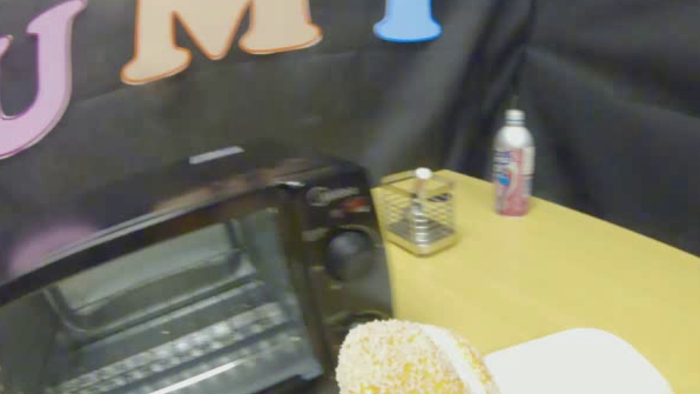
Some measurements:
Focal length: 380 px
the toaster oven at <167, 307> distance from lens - 34 centimeters.
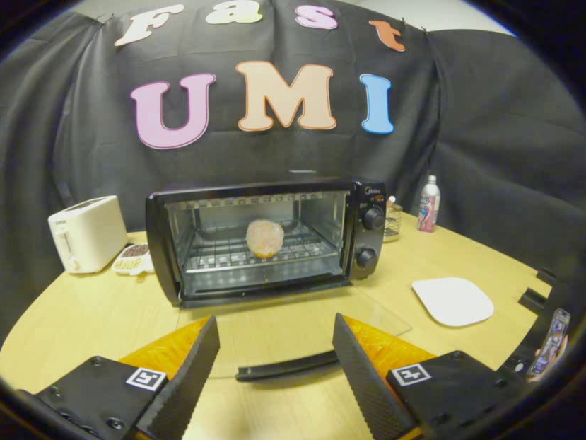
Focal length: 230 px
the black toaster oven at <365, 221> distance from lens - 33 centimeters.
